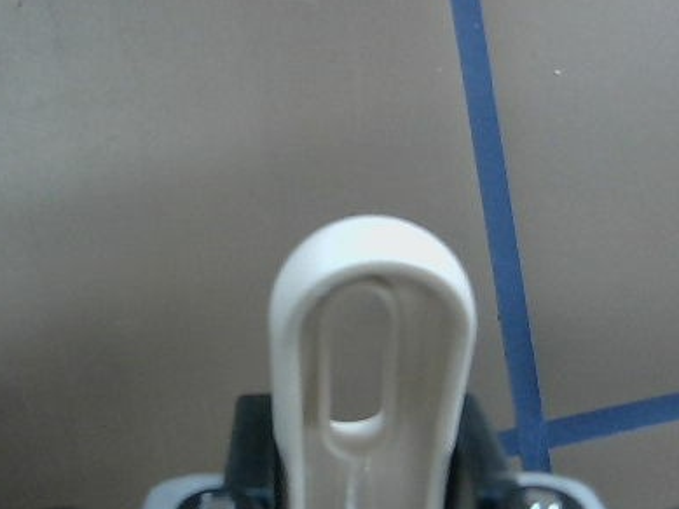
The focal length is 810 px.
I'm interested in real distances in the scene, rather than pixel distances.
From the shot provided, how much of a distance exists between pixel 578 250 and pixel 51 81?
0.578 ft

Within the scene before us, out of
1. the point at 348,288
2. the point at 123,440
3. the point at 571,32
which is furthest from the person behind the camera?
the point at 571,32

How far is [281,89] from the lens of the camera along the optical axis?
0.25 metres

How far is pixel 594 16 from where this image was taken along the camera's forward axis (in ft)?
0.89

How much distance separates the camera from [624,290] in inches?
10.73

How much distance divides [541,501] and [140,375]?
0.540ft

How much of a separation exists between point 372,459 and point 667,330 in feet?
0.51

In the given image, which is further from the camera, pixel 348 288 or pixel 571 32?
pixel 571 32

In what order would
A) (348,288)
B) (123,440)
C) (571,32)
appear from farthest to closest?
(571,32)
(123,440)
(348,288)

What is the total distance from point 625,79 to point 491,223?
6.5 centimetres

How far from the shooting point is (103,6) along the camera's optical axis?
0.803 ft

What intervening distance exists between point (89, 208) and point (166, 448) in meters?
0.08

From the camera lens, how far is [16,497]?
244 mm

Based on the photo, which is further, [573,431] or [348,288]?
[573,431]

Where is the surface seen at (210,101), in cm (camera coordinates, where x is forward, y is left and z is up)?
(25.0, 4.0, 4.8)

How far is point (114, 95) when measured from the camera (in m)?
0.25

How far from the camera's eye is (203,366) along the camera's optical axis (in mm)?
251

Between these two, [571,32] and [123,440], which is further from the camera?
[571,32]

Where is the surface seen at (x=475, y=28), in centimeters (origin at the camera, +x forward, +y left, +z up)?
(26.4, -4.4, 7.3)

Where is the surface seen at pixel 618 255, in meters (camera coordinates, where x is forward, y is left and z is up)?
(0.272, -0.092, 0.000)

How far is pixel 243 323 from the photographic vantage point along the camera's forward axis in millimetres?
253

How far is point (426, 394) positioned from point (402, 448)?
1.7 cm

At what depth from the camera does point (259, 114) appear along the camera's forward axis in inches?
9.96
